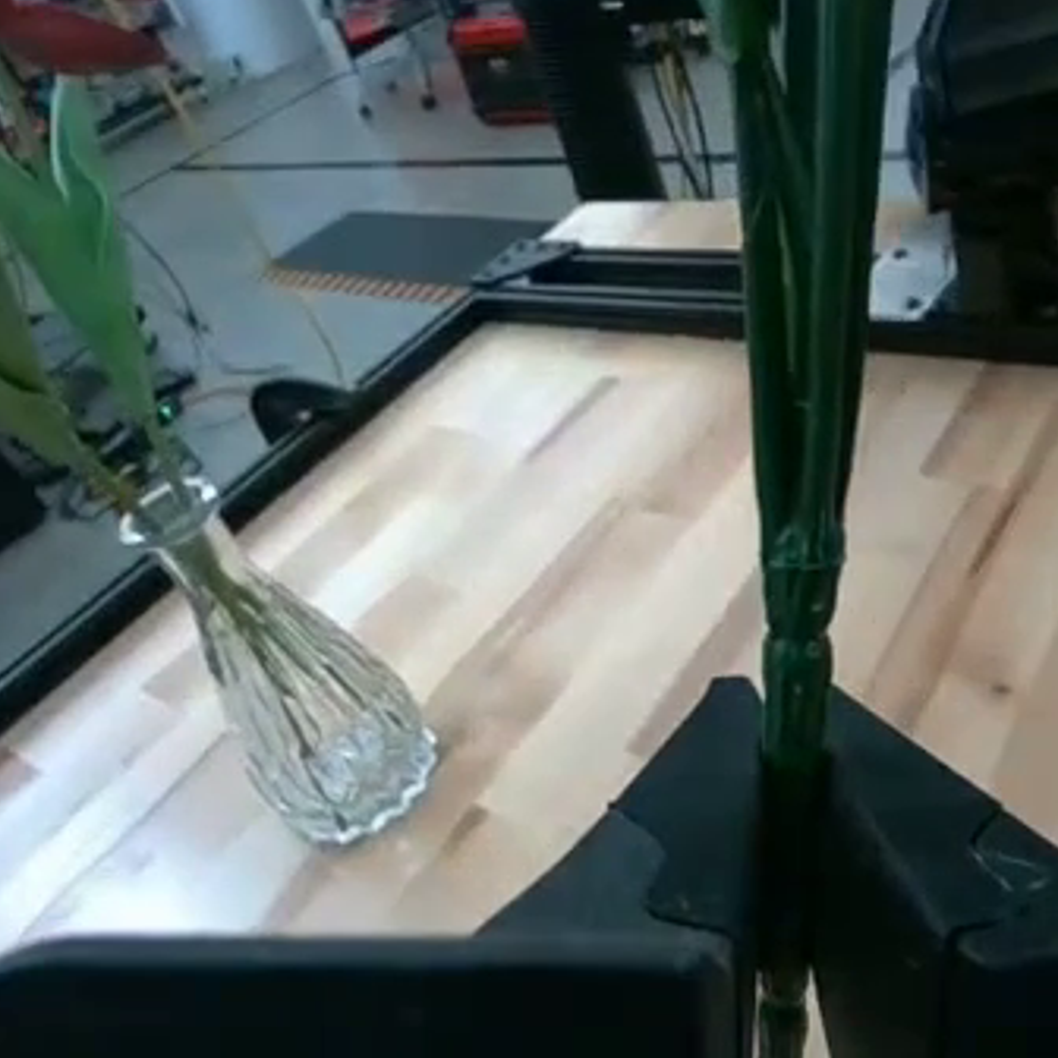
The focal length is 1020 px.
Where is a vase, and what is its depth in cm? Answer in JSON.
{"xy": [329, 725], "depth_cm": 37.3}
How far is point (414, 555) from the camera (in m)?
0.533
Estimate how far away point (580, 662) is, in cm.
44.1
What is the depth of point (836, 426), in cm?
8.2
